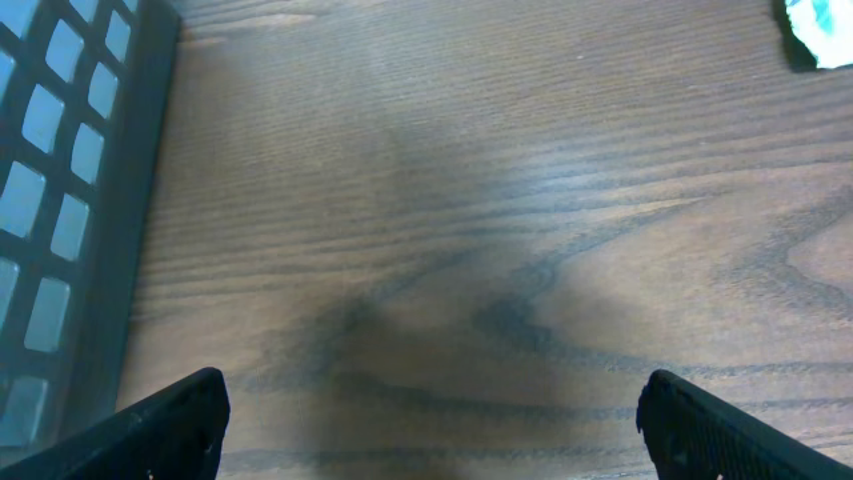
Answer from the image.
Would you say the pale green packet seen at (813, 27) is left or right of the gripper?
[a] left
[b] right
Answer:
b
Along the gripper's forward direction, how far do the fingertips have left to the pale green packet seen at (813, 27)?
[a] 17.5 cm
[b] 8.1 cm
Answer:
a
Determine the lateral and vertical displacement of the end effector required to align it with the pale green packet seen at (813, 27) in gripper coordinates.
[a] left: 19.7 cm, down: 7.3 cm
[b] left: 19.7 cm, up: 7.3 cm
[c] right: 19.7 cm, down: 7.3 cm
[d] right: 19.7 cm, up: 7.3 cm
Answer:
d
